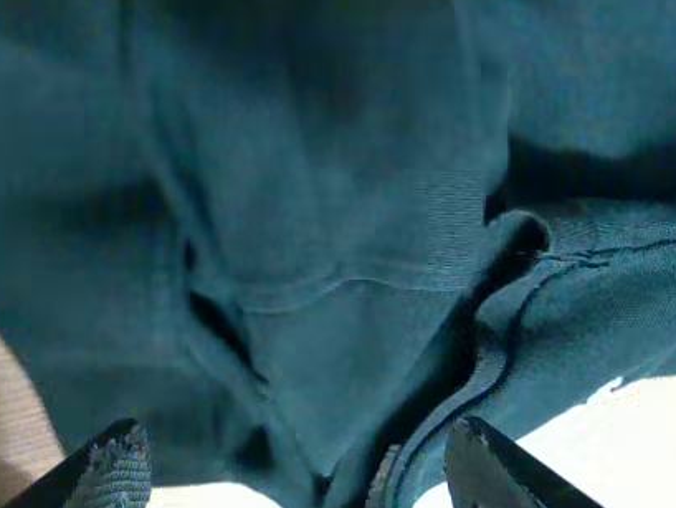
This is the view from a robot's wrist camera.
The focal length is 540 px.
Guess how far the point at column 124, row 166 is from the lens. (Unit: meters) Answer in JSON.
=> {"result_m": 0.158}
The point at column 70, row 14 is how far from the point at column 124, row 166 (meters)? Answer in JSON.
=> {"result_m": 0.043}
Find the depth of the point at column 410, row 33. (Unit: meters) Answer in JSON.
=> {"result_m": 0.151}
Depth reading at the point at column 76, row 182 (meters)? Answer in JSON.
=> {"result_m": 0.158}
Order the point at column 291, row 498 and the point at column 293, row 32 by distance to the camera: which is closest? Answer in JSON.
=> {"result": "point at column 293, row 32"}
